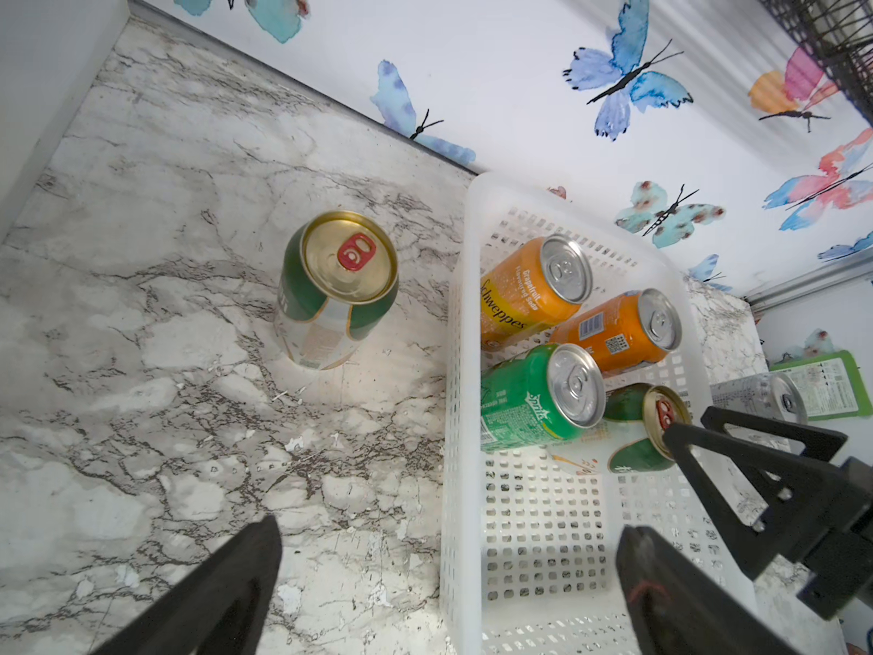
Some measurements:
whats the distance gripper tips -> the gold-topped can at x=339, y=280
13.7 centimetres.
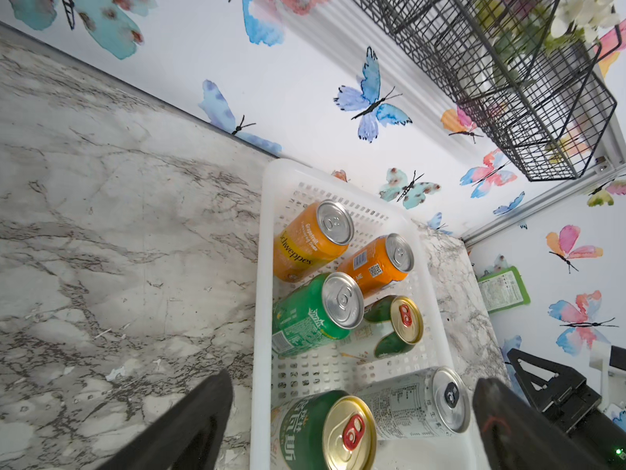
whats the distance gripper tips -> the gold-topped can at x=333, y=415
12.6 centimetres.
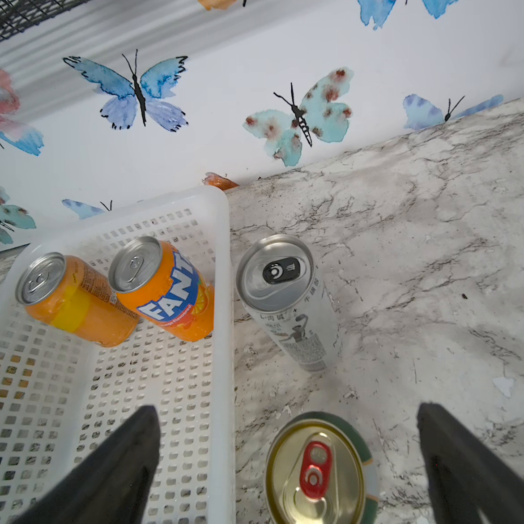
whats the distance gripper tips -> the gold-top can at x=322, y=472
8.8 centimetres.
